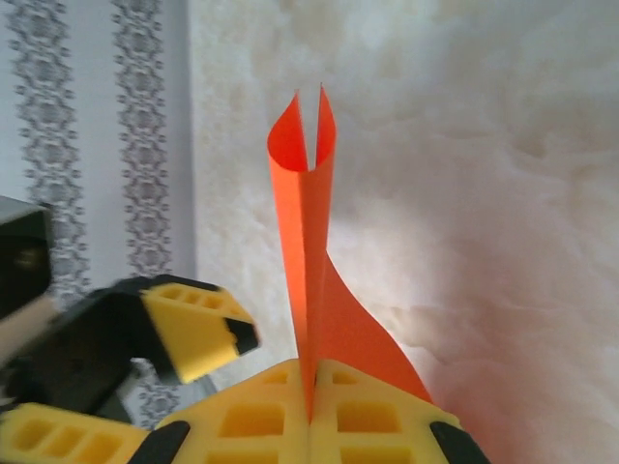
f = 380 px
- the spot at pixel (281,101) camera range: 0.33 m
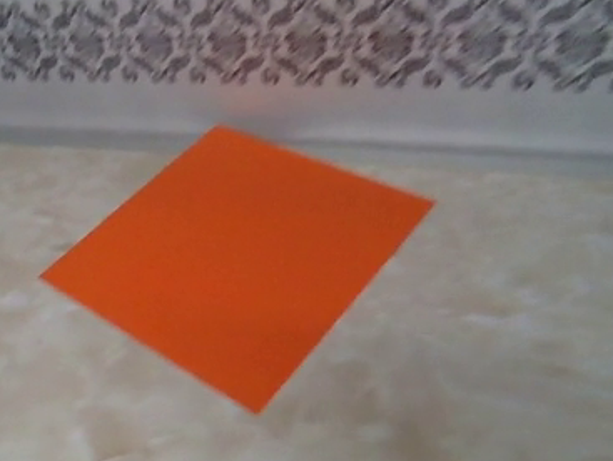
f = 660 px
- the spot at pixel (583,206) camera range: 0.45 m
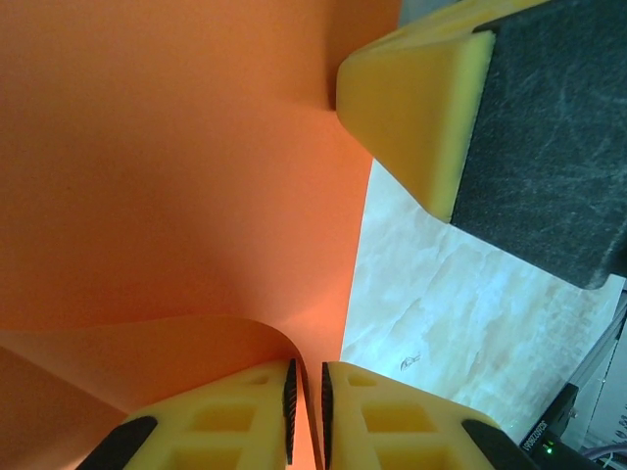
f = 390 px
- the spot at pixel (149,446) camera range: 0.06 m
